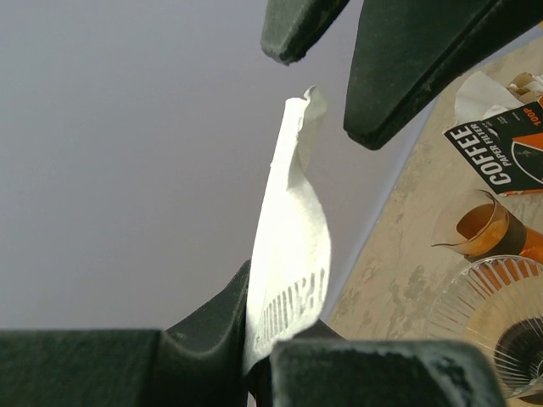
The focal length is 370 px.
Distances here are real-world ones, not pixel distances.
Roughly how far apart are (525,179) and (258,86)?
0.501 meters

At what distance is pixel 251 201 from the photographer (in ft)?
2.371

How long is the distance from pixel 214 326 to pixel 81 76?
0.654 metres

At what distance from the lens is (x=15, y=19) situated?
0.576 metres

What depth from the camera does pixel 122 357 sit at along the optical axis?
3.4 centimetres

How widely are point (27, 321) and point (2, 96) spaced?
1.155ft

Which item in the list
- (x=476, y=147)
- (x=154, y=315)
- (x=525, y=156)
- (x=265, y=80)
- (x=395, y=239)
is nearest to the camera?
(x=525, y=156)

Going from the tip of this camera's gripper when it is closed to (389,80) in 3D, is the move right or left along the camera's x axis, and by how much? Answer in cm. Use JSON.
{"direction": "right", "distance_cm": 3.3}

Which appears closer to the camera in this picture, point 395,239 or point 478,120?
point 478,120

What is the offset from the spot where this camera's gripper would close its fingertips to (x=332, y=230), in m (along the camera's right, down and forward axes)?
(0.135, 0.031, 0.636)

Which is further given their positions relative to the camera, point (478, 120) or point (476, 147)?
point (476, 147)

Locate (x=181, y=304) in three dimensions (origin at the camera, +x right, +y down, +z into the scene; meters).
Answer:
(-0.163, 0.183, 0.662)

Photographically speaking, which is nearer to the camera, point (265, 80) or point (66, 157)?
point (66, 157)

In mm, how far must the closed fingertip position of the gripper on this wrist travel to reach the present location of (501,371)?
206

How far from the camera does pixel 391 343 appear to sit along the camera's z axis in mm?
34

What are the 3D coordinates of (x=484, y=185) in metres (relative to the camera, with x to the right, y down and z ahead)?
(0.342, -0.029, 0.570)

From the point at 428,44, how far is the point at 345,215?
723 millimetres

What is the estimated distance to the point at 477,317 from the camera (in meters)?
0.278

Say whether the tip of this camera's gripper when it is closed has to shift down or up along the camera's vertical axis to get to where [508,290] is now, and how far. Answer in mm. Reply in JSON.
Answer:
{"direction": "down", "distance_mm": 36}

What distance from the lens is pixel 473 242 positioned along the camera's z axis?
14.23 inches

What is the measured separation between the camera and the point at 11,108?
1.871ft

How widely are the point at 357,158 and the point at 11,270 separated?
67.8 centimetres

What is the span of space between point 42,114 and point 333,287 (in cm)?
61.8

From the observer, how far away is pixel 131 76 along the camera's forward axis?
0.647 m

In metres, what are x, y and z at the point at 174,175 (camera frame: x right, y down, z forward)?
(-0.176, -0.052, 0.670)

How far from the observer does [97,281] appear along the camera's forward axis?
24.15 inches

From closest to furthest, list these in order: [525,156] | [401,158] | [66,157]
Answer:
[525,156] → [66,157] → [401,158]
